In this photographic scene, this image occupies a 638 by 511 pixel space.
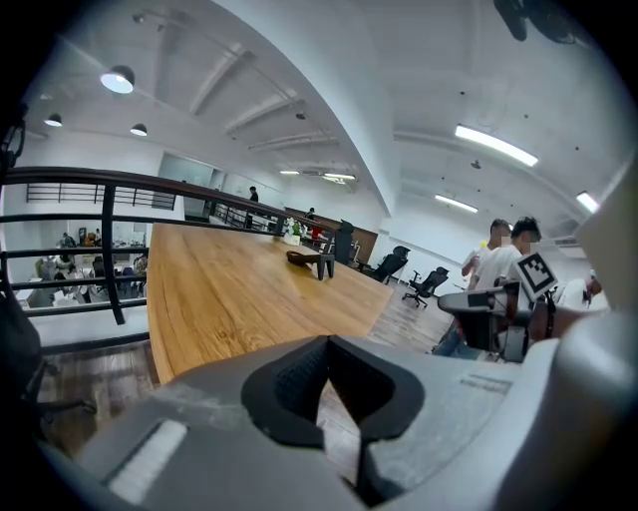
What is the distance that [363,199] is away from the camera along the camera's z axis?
532.2 centimetres

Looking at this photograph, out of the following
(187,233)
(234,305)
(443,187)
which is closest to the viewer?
(234,305)

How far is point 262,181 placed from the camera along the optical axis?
586.1 cm

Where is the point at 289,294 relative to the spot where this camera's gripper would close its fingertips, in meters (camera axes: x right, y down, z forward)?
(-0.097, 0.050, 0.303)

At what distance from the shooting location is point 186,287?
0.263 meters

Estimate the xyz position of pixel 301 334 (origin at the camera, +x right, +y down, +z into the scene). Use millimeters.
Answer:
(-39, 151, 278)

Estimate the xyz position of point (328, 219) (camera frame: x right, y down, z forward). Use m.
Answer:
(0.280, -1.540, 5.800)

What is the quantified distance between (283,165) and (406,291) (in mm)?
6728

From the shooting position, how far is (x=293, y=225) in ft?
3.371

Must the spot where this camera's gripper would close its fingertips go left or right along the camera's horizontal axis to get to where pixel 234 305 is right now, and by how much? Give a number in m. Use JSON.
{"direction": "left", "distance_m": 0.189}

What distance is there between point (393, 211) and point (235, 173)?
20.071 feet

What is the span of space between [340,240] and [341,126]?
1.366 meters

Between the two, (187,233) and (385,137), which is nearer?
(187,233)

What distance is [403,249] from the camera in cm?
207.5

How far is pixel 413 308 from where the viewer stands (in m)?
2.837

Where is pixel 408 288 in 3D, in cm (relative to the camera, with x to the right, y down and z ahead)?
(279.1, 98.7, 441.7)

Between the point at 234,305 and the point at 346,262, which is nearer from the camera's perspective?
the point at 234,305

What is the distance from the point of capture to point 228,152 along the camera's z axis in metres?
4.522

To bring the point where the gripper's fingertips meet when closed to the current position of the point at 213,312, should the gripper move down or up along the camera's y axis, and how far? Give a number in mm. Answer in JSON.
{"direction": "down", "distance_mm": 49}

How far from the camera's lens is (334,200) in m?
5.704

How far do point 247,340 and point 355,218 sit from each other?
570.2 cm

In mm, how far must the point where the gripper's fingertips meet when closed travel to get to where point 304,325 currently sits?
221

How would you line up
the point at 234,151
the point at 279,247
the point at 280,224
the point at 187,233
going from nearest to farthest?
the point at 187,233
the point at 279,247
the point at 280,224
the point at 234,151

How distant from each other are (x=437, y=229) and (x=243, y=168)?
294.11 inches

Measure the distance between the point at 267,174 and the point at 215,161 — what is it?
218.0cm

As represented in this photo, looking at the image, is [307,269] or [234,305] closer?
[234,305]

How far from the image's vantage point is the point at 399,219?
4.818 meters
